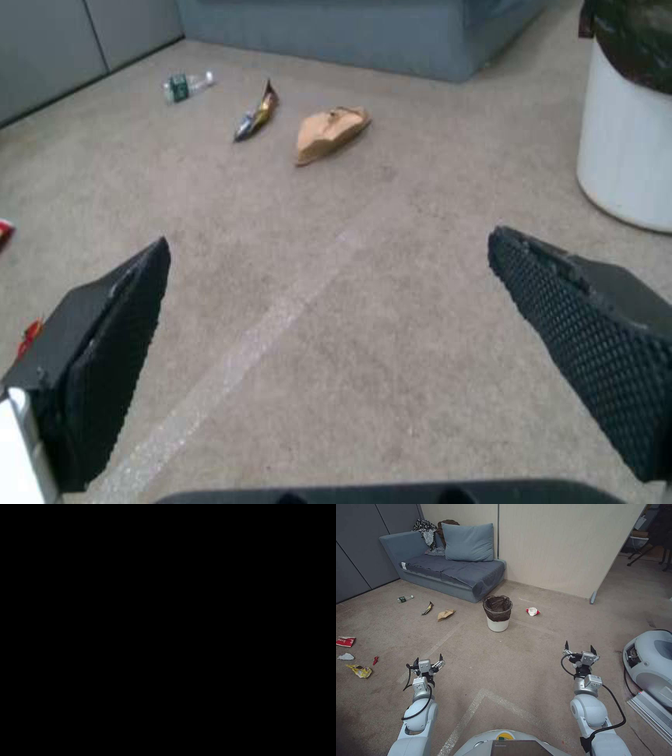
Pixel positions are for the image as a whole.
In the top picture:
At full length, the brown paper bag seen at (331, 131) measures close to 0.172 m.
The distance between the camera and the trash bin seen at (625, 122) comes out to 0.490 m.
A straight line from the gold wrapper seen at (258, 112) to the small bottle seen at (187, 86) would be 0.421 m long.
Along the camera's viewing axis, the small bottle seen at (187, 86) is 1.243 m out.
